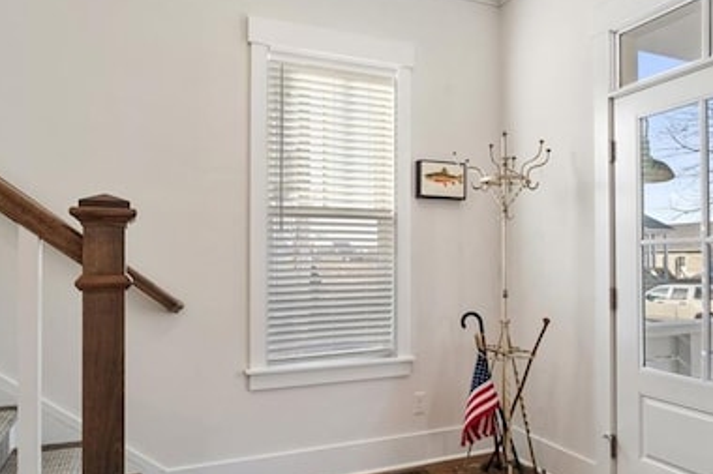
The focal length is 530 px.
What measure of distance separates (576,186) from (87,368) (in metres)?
2.46

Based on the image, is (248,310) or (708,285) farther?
(248,310)

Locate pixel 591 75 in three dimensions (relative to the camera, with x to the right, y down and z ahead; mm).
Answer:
(1221, -833, 2747)

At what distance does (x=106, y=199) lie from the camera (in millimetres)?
1330

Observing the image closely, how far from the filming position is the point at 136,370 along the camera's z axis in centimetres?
259

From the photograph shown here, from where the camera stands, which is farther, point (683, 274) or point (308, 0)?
point (308, 0)

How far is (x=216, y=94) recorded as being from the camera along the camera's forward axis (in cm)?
277

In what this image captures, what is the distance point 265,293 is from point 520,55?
212cm

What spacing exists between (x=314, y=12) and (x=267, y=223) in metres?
1.21

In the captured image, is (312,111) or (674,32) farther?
(312,111)

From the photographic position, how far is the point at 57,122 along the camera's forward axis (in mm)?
2515

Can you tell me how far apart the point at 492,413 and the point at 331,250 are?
1234mm

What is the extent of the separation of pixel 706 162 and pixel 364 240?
66.7 inches

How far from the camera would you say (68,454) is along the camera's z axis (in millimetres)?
2315

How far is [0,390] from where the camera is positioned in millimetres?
2376

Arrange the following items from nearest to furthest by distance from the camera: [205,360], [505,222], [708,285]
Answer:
[708,285] → [205,360] → [505,222]

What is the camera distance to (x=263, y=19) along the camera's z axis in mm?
2843

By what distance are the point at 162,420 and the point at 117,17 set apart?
1978 mm

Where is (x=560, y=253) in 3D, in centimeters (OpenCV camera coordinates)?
(113, 10, 293)

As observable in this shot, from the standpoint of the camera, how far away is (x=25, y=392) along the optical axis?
1.33 metres

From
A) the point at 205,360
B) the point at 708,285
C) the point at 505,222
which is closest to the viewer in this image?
the point at 708,285

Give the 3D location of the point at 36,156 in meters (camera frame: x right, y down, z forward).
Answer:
(-1.47, -0.37, 2.48)

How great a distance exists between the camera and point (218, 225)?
2.75 m
